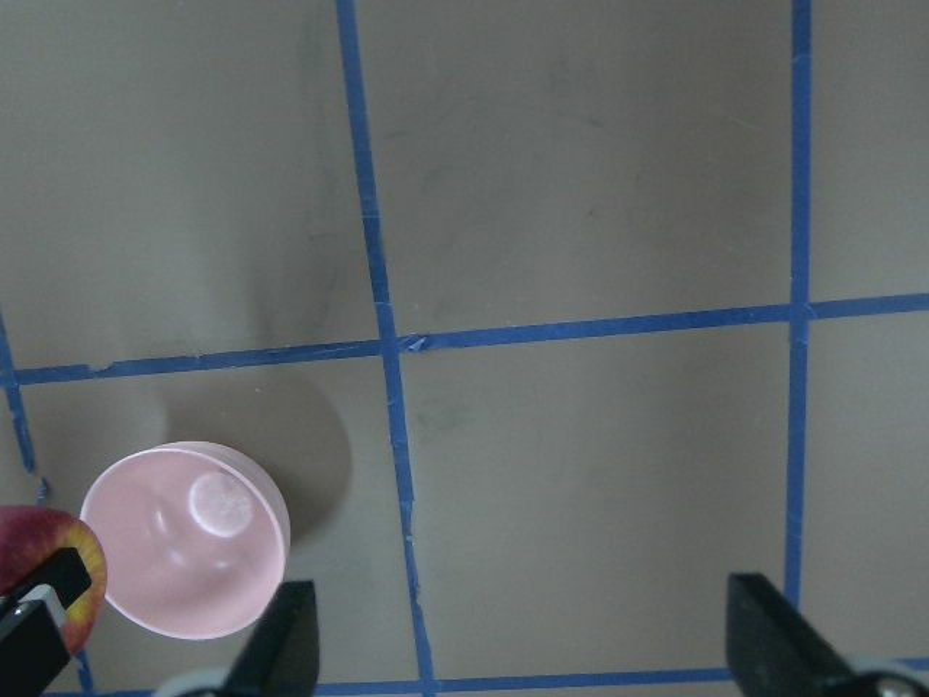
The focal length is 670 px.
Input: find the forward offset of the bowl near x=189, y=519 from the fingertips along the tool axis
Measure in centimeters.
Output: Estimated 26.9 cm.
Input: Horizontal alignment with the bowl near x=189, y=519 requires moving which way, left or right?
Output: Hmm, left.
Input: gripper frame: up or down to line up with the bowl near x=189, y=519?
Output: For pointing at the bowl near x=189, y=519, the required vertical shift in the tool frame is down.
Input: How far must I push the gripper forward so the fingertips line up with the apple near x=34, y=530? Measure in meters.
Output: The apple near x=34, y=530 is 0.126 m ahead.
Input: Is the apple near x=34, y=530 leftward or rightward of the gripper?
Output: Left!
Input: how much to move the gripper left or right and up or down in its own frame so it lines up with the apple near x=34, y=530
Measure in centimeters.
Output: Go 20.2 cm to the left and 3.4 cm down.
